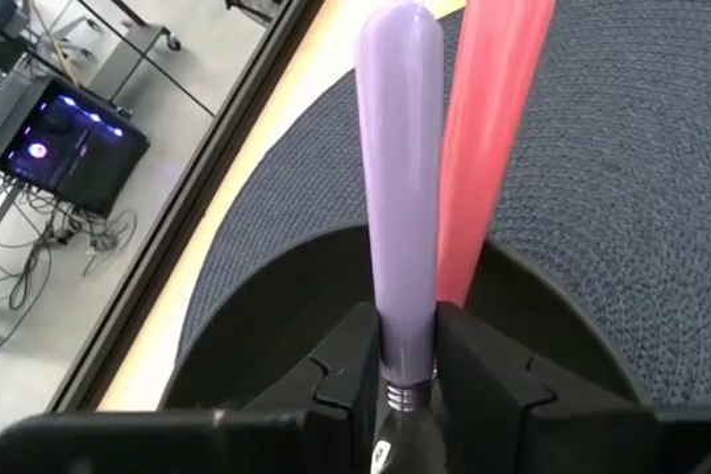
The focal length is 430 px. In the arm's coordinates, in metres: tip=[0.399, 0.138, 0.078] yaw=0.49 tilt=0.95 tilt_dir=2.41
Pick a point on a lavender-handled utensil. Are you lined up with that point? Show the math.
Lavender-handled utensil: pixel (400, 171)
Going straight down, the gripper lands at: (402, 315)
Error right in the image ≈ 0.015 m
Error up in the image ≈ 0.016 m
Image right, in the arm's axes = (cos(yaw), sin(yaw)) = (cos(0.49), sin(0.49)) = (0.882, 0.471)
Image up, in the arm's axes = (-sin(yaw), cos(yaw)) = (-0.471, 0.882)
Move = error right × image right + error up × image up = 0.015 × (0.882, 0.471) + 0.016 × (-0.471, 0.882) = (0.006, 0.021) m
Goal = tip + move = (0.399, 0.138) + (0.006, 0.021) = (0.405, 0.159) m
Length of the move = √(0.006² + 0.021²) = 0.022 m
Lined up (within 0.02 m)? 0.022 ≥ 0.02, so no
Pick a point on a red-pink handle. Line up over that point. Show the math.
Red-pink handle: pixel (498, 119)
Going straight down, the gripper lands at: (402, 315)
Error right in the image ≈ 0.033 m
Error up in the image ≈ 0.031 m
Image right, in the arm's axes = (cos(yaw), sin(yaw)) = (cos(0.49), sin(0.49)) = (0.882, 0.471)
Image up, in the arm's axes = (-sin(yaw), cos(yaw)) = (-0.471, 0.882)
Move = error right × image right + error up × image up = 0.033 × (0.882, 0.471) + 0.031 × (-0.471, 0.882) = (0.015, 0.043) m
Goal = tip + move = (0.399, 0.138) + (0.015, 0.043) = (0.414, 0.181) m
Length of the move = √(0.015² + 0.043²) = 0.046 m
Lined up already (within 0.02 m)? 0.046 ≥ 0.02, so no
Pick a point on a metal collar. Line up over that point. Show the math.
Metal collar: pixel (400, 396)
Going straight down, the gripper lands at: (402, 315)
Error right in the image ≈ -0.004 m
Error up in the image ≈ -0.018 m
Image right, in the arm's axes = (cos(yaw), sin(yaw)) = (cos(0.49), sin(0.49)) = (0.882, 0.471)
Image up, in the arm's axes = (-sin(yaw), cos(yaw)) = (-0.471, 0.882)
Move = error right × image right + error up × image up = -0.004 × (0.882, 0.471) + (-0.018) × (-0.471, 0.882) = (0.005, -0.018) m
Goal = tip + move = (0.399, 0.138) + (0.005, -0.018) = (0.404, 0.120) m
Length of the move = √(0.005² + (-0.018)²) = 0.019 m
Lined up already (within 0.02 m)? 0.019 < 0.02, so yes
